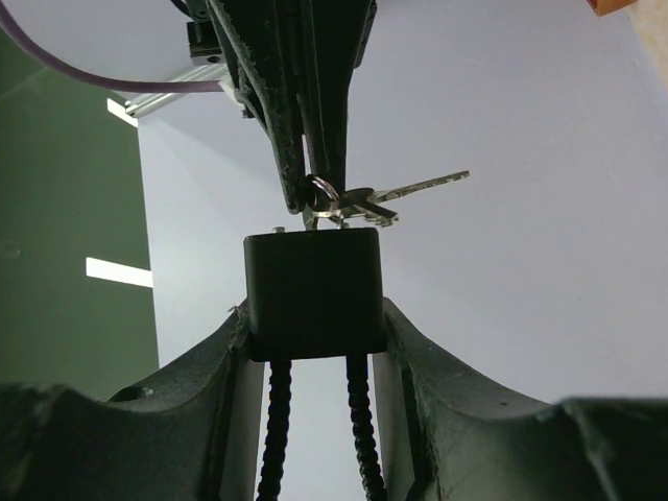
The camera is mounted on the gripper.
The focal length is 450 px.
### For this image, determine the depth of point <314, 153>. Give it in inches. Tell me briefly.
The depth of point <314, 153> is 4.4 in.

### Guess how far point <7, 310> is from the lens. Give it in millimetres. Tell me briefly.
The distance from the camera to point <7, 310> is 1811 mm.

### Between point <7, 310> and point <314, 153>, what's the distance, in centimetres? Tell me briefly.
As the crow flies, point <7, 310> to point <314, 153> is 218.4 cm.

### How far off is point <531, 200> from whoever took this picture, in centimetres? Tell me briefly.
Seen from the camera, point <531, 200> lies at a depth of 68.0 cm.

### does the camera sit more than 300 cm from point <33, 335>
No

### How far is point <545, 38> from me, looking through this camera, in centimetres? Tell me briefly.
The estimated depth of point <545, 38> from the camera is 71.5 cm.

